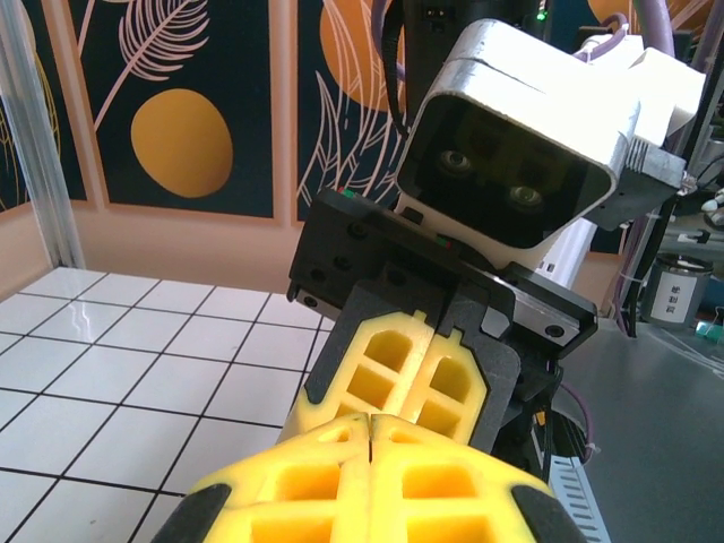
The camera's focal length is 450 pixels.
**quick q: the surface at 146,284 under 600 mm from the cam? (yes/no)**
no

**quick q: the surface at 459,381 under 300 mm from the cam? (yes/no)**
yes

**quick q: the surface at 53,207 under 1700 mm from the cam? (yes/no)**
yes

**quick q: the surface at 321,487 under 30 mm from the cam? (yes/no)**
no

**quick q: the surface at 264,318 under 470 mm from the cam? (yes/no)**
no

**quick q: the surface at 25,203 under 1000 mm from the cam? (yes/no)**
yes

